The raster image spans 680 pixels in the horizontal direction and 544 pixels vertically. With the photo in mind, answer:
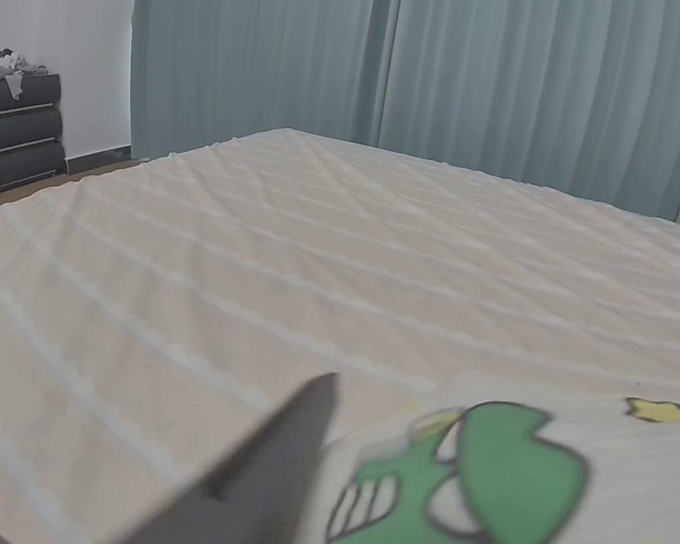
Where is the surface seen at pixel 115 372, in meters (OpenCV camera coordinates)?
(-0.182, 0.086, 0.260)

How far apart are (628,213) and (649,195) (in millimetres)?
455

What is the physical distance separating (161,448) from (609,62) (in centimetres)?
148.5

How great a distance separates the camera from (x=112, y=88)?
65.01 inches

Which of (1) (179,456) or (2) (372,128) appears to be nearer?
(1) (179,456)

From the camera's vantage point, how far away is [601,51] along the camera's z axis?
0.823 metres

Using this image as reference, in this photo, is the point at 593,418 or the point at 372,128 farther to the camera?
the point at 372,128

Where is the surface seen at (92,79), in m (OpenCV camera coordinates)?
(-1.420, -0.973, 1.529)

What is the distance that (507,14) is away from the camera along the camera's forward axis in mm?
900

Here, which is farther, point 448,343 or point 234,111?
point 234,111

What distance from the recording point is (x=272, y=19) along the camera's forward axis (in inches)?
48.48

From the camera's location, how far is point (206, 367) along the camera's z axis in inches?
11.09

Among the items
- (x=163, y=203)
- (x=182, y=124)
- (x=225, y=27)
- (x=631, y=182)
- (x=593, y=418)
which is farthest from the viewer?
(x=182, y=124)

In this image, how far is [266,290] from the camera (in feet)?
1.241

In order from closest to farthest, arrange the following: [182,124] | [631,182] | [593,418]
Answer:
1. [593,418]
2. [631,182]
3. [182,124]

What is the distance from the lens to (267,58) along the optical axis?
132.0cm

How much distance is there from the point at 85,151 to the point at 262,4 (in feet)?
4.319

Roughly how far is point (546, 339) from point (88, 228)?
1.976ft

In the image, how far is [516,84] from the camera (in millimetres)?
1009

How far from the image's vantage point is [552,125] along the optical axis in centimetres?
102.4

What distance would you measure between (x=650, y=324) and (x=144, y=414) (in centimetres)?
55.9

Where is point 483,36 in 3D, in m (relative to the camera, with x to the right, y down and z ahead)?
(0.499, -0.833, 0.973)

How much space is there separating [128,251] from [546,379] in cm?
48.6
